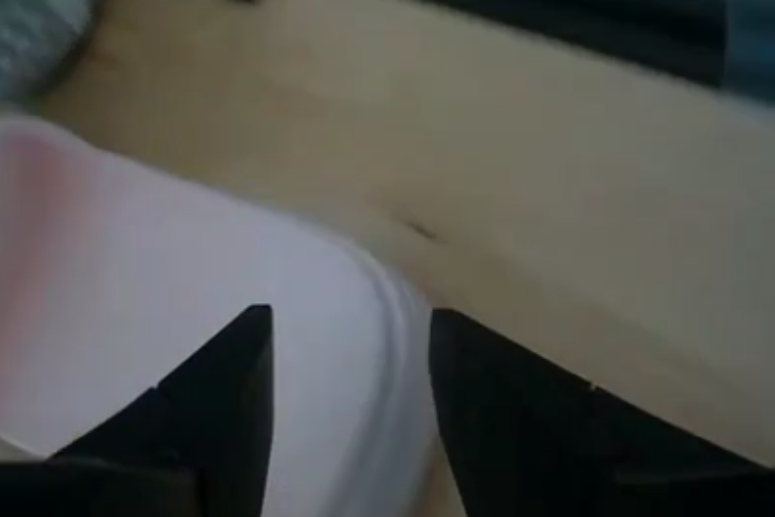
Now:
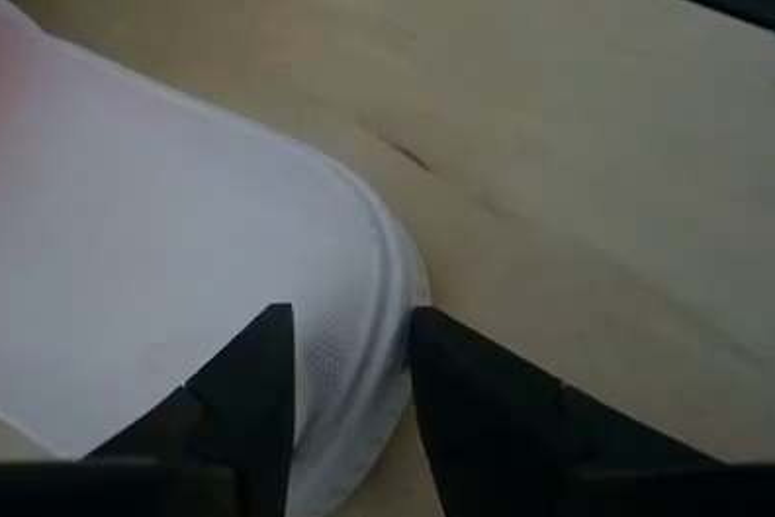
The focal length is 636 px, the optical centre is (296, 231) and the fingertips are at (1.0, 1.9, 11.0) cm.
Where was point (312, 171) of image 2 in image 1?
[327, 251]
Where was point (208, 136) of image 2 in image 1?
[241, 234]
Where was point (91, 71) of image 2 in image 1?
[137, 186]
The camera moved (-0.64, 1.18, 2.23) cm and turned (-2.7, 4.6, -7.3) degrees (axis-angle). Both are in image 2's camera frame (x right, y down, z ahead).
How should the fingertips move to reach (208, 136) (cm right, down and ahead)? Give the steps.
Match in image 1: (241, 234)
Lens distortion: small
Corrected for the turn = (241, 234) rotated by (2.7, -4.6, 7.3) degrees = (191, 194)
Parallax in y = 194 - 136 = 58 px
Pixels from centre = 194 - 231 = -37 px
Depth = (focal length × move down - pixels from centre × move ahead) / parallax = (636 × 1.18 - (-37) × 2.23) / 58 = (750.48 - (-82.51)) / 58 = 832.99 / 58 = 14.4 cm
Right of the camera = (x - centre x) × depth / focal length = (208 - 296) × 14.4 / 636 = -2.0 cm
Down from the camera = (y - centre y) × depth / focal length = (136 - 231) × 14.4 / 636 = -2.2 cm
Offset = (right, down, depth) - fingertips = (-2.0, -2.2, 14.4) - (1.0, 1.9, 11.0) = (-3.0, -4.1, 3.4) cm
Is that point where the fingertips would close? no
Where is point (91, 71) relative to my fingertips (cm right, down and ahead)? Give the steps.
Match in image 1: (137, 186)
Lens distortion: small
Corrected for the turn = (137, 186) rotated by (2.7, -4.6, 7.3) degrees = (90, 131)
Parallax in y = 131 - 71 = 60 px
Pixels from centre = 131 - 231 = -100 px
Depth = (focal length × move down - pixels from centre × move ahead) / parallax = (636 × 1.18 - (-100) × 2.23) / 60 = (750.48 - (-223)) / 60 = 973.48 / 60 = 16.2 cm
Right of the camera = (x - centre x) × depth / focal length = (91 - 296) × 16.2 / 636 = -5.2 cm
Down from the camera = (y - centre y) × depth / focal length = (71 - 231) × 16.2 / 636 = -4.1 cm
Offset = (right, down, depth) - fingertips = (-5.2, -4.1, 16.2) - (1.0, 1.9, 11.0) = (-6.2, -6.0, 5.2) cm
Is that point where the fingertips would close? no
